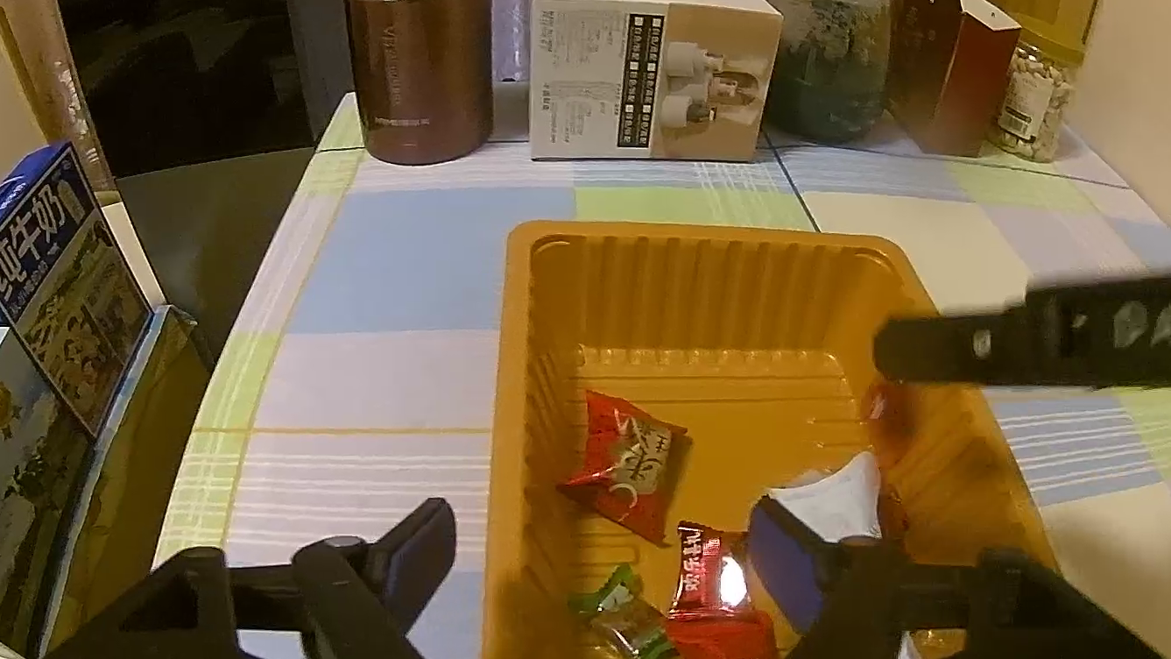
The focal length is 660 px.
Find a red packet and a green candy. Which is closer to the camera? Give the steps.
Red packet: at (626, 467), depth ≈ 26.5 cm
Green candy: at (626, 616), depth ≈ 23.2 cm
Depths: 23.2 < 26.5
Answer: green candy
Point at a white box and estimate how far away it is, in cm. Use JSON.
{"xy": [647, 59], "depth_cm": 43.5}
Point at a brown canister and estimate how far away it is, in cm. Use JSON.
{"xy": [419, 32], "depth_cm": 41.3}
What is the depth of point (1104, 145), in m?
0.590
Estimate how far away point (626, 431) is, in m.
0.277
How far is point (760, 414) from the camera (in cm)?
32.7
